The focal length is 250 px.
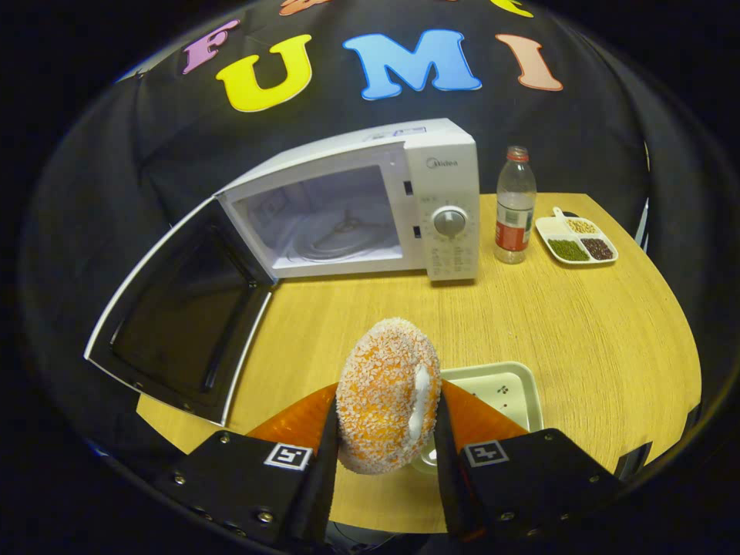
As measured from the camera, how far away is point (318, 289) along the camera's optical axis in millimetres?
449

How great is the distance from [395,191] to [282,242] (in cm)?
30.4

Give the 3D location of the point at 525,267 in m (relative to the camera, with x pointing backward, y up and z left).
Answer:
(-0.355, 0.020, -0.260)

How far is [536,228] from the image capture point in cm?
41.4

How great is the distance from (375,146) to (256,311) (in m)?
0.365

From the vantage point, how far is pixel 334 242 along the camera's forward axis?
1.536 feet

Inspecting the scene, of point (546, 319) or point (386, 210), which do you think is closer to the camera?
point (546, 319)

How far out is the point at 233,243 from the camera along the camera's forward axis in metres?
0.385

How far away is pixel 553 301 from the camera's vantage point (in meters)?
0.292

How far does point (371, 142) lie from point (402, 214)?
11.9 centimetres

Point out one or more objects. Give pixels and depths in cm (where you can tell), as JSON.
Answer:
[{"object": "red label", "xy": [512, 237], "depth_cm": 33.5}, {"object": "pale rectangular tray", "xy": [499, 385], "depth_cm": 23.8}, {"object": "light wooden table", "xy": [569, 324], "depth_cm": 25.5}, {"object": "white box-shaped microwave oven", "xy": [384, 208]}]

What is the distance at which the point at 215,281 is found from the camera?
1.152 feet

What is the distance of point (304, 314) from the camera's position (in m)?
0.413

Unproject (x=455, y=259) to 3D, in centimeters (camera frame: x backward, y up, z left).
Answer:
(-33.4, 3.0, -12.1)

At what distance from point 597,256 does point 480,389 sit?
1.111 ft

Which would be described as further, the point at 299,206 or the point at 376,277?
the point at 299,206

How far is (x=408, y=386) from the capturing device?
0.341 feet

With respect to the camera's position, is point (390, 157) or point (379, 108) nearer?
point (390, 157)
